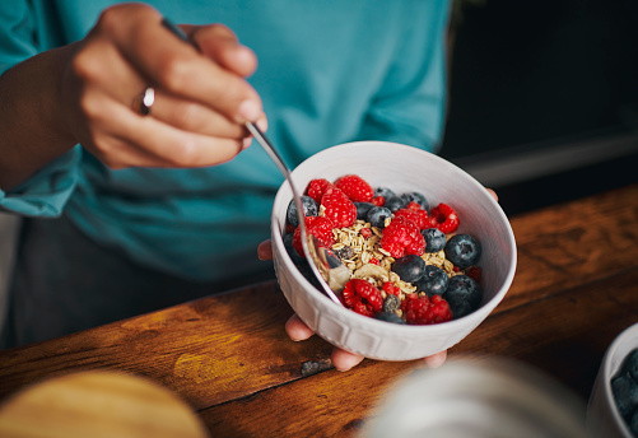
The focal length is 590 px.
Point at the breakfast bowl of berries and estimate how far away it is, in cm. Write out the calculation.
Location: (394, 248)
Endpoints: (274, 203), (503, 294)
Span in the image = √((503 − 274)² + (294 − 203)²) = 246 px
Real span ≈ 13.2 cm
Distance from the camera = focal length × real span ÷ span in the image = 590 × 13.2 ÷ 246 = 31.7 cm
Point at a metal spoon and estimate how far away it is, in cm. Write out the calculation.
Location: (310, 242)
Endpoints: (164, 18), (340, 303)
Span in the image = √((340 − 164)² + (303 − 18)²) = 335 px
Real span ≈ 16.8 cm
Distance from the camera = focal length × real span ÷ span in the image = 590 × 16.8 ÷ 335 = 29.6 cm
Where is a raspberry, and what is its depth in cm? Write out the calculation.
Location: (425, 310)
Endpoints: (401, 307), (451, 312)
Span in the image = √((451 − 401)² + (312 − 307)²) = 50 px
Real span ≈ 2.5 cm
Distance from the camera = focal length × real span ÷ span in the image = 590 × 2.5 ÷ 50 = 29.5 cm
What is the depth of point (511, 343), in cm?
33.5
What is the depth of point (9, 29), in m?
0.358
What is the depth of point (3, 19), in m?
0.356
